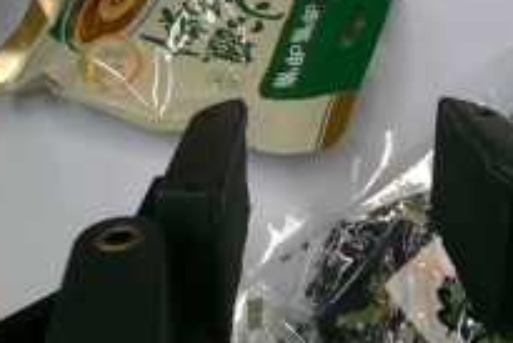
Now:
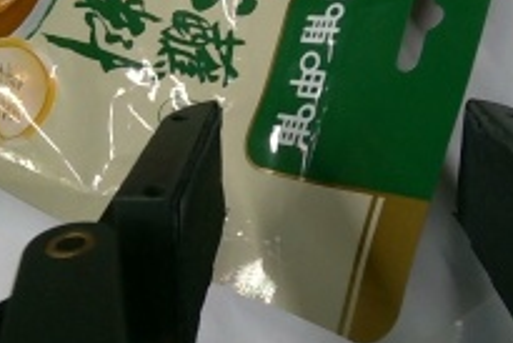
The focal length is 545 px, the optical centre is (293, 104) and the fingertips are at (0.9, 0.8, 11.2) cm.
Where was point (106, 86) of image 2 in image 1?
[175, 63]
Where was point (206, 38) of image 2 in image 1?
[234, 42]
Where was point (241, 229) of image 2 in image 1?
[258, 125]
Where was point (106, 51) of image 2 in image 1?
[175, 45]
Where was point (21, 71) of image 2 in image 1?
[123, 52]
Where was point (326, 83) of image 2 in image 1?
[305, 57]
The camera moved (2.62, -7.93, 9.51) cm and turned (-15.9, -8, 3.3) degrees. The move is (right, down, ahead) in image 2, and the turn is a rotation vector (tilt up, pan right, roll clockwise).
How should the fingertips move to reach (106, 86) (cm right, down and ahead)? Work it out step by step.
Match in image 1: (175, 63)
Lens distortion: small
With the camera's turn undone = (175, 63) rotated by (15.9, 8, -3.3) degrees = (242, -89)
Parallax in y = -89 − 86 = -175 px
Pixels from centre = -89 − 104 = -193 px
Depth = (focal length × move down − pixels from centre × move ahead) ÷ parallax = (545 × (-7.93) − (-193) × 9.51) ÷ (-175) = (-4321.85 − (-1835.43)) ÷ (-175) = -2486.42 ÷ (-175) = 14.2 cm
Right of the camera = (x − centre x) × depth ÷ focal length = (106 − 293) × 14.2 ÷ 545 = -4.9 cm
Down from the camera = (y − centre y) × depth ÷ focal length = (86 − 104) × 14.2 ÷ 545 = -0.5 cm
From the fingertips = (right, down, depth) − fingertips = (-4.9, -0.5, 14.2) − (0.9, 0.8, 11.2) = (-5.8, -1.3, 3.0) cm
Between the fingers? no
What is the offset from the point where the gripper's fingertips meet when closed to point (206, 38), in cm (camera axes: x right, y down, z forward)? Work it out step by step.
Match in image 1: (234, 42)
Lens distortion: small
With the camera's turn undone = (234, 42) rotated by (15.9, 8, -3.3) degrees = (301, -118)
Parallax in y = -118 − 38 = -156 px
Pixels from centre = -118 − 104 = -222 px
Depth = (focal length × move down − pixels from centre × move ahead) ÷ parallax = (545 × (-7.93) − (-222) × 9.51) ÷ (-156) = (-4321.85 − (-2111.22)) ÷ (-156) = -2210.63 ÷ (-156) = 14.2 cm
Right of the camera = (x − centre x) × depth ÷ focal length = (206 − 293) × 14.2 ÷ 545 = -2.3 cm
Down from the camera = (y − centre y) × depth ÷ focal length = (38 − 104) × 14.2 ÷ 545 = -1.7 cm
From the fingertips = (right, down, depth) − fingertips = (-2.3, -1.7, 14.2) − (0.9, 0.8, 11.2) = (-3.2, -2.5, 3.0) cm
Between the fingers? no
